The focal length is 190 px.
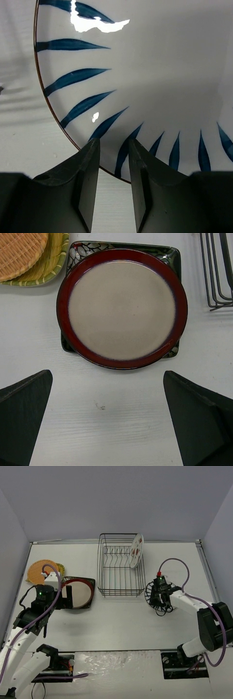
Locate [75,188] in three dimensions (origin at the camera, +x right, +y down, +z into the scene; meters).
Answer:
(-0.014, 0.025, 0.065)

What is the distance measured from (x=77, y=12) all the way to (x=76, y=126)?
3.16 inches

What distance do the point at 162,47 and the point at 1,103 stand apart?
5.48 inches

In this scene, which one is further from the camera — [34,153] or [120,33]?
[34,153]

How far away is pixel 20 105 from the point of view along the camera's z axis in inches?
6.29

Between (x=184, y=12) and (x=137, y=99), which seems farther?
(x=137, y=99)

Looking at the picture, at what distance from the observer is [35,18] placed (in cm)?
12.5

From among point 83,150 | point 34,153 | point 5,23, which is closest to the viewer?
point 83,150

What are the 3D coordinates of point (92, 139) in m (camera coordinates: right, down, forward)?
(-0.017, 0.016, 0.140)

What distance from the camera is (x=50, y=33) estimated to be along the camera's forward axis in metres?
0.13

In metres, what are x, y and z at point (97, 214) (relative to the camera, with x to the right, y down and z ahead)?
(-0.019, 0.100, 0.194)

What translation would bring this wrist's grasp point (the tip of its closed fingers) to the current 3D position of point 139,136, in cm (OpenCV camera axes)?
(2.0, -0.5, 0.1)

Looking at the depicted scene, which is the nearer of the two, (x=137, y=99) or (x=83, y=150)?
(x=83, y=150)

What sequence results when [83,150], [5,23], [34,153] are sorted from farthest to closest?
[34,153] → [5,23] → [83,150]

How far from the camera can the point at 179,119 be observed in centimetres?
14.4

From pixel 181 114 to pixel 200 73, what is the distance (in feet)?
0.10

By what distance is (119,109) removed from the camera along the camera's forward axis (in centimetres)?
14.5

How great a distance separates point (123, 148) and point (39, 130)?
0.07 m

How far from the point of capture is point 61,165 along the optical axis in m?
0.09

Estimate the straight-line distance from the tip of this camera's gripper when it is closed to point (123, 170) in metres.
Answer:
0.03

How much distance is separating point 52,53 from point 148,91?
7.3 cm

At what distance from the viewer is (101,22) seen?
4.96 inches

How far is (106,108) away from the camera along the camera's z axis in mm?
145

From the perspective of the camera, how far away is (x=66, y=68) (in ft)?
0.45

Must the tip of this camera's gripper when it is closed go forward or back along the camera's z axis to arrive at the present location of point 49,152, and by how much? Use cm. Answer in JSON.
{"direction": "forward", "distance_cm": 2.5}

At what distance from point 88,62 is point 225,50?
91 millimetres

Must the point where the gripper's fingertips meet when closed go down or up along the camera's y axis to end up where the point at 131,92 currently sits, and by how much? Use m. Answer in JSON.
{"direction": "up", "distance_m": 0.037}
